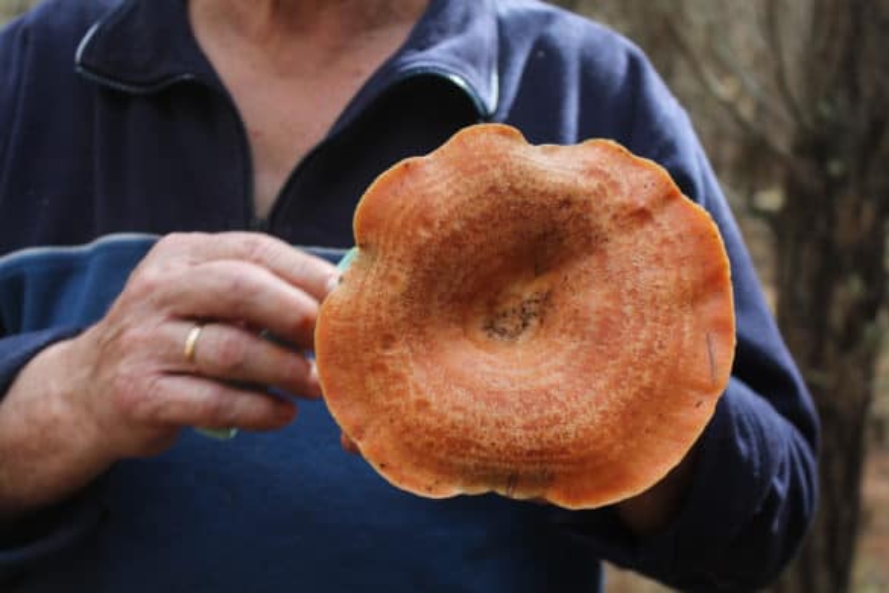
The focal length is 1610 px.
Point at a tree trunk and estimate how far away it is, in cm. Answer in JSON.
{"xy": [833, 342], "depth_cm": 283.3}
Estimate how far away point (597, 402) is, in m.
1.374
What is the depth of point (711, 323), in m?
1.405
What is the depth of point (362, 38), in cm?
188.7
